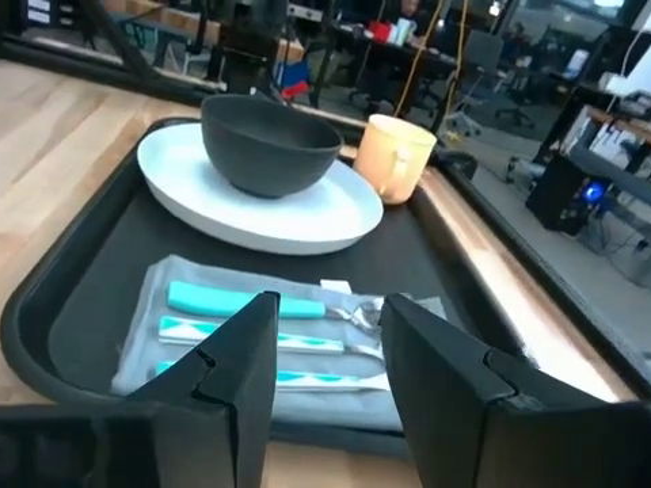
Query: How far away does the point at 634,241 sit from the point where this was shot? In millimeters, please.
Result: 3623 mm from the camera.
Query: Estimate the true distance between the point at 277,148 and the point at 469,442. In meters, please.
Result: Somewhere around 0.355 m.
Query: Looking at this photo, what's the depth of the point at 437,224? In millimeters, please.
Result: The depth is 527 mm.
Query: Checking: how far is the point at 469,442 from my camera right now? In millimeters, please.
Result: About 66 mm from the camera.
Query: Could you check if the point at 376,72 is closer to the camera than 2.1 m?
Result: No
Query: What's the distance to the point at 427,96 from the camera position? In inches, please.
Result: 168.6 in.
